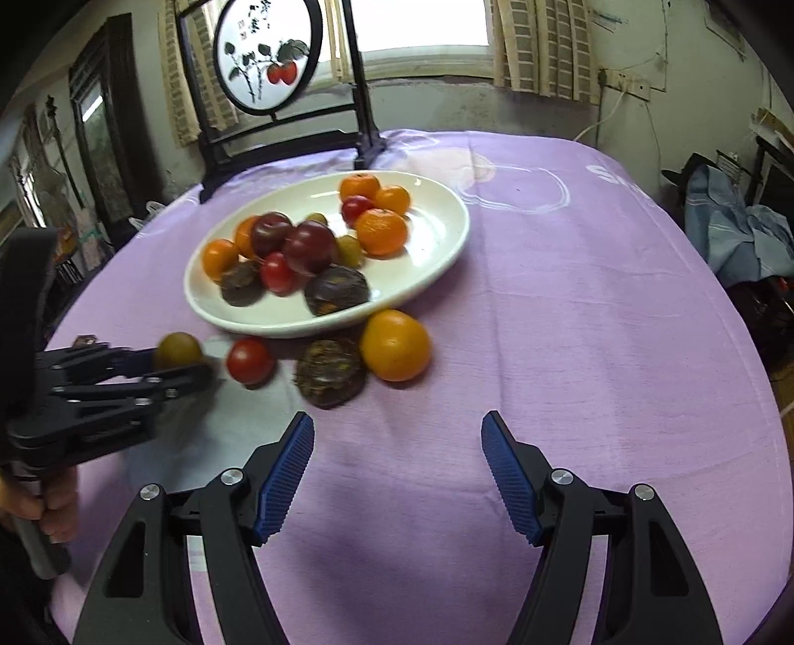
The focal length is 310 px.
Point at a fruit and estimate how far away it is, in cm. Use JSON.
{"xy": [222, 254], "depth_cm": 22.2}
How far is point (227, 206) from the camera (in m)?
0.40
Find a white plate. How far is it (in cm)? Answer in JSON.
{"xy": [439, 216], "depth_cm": 26.6}
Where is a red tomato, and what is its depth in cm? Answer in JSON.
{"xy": [249, 361], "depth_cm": 16.9}
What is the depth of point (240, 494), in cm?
6.8
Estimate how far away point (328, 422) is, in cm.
16.0
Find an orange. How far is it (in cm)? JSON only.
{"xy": [395, 346], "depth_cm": 15.5}
